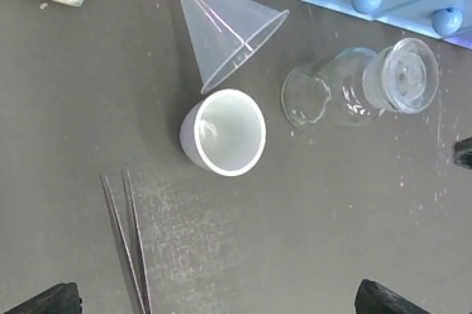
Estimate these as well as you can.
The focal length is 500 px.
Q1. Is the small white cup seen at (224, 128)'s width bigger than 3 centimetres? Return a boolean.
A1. true

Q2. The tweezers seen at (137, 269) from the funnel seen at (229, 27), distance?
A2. around 14.2 centimetres

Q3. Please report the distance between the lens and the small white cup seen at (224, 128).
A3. around 29.0 centimetres

